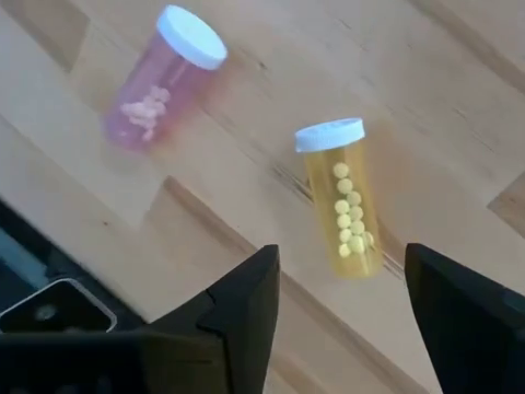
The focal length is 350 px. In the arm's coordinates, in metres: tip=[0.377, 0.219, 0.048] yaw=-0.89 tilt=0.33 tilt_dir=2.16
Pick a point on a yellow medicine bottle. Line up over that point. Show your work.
Yellow medicine bottle: pixel (330, 141)
Going straight down, the gripper lands at: (374, 208)
Gap right in the image ≈ -0.016 m
Gap up in the image ≈ 0.030 m
Image right, in the arm's axes = (cos(yaw), sin(yaw)) = (cos(-0.89), sin(-0.89)) = (0.629, -0.777)
Image up, in the arm's axes = (-sin(yaw), cos(yaw)) = (0.777, 0.629)
Move = gap right × image right + gap up × image up = -0.016 × (0.629, -0.777) + 0.030 × (0.777, 0.629) = (0.013, 0.031) m
New position = tip + move = (0.377, 0.219) + (0.013, 0.031) = (0.390, 0.250) m
Distance to move = √(0.013² + 0.031²) = 0.034 m
Lined up before moving (within 0.02 m)? 0.034 ≥ 0.02, so no
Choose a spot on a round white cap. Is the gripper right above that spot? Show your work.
Round white cap: pixel (191, 37)
Going straight down, the gripper lands at: (374, 208)
Gap right in the image ≈ -0.070 m
Gap up in the image ≈ 0.067 m
Image right, in the arm's axes = (cos(yaw), sin(yaw)) = (cos(-0.89), sin(-0.89)) = (0.629, -0.777)
Image up, in the arm's axes = (-sin(yaw), cos(yaw)) = (0.777, 0.629)
Move = gap right × image right + gap up × image up = -0.070 × (0.629, -0.777) + 0.067 × (0.777, 0.629) = (0.008, 0.097) m
New position = tip + move = (0.377, 0.219) + (0.008, 0.097) = (0.385, 0.316) m
Distance to move = √(0.008² + 0.097²) = 0.097 m
Lined up (within 0.02 m)? 0.097 ≥ 0.02, so no
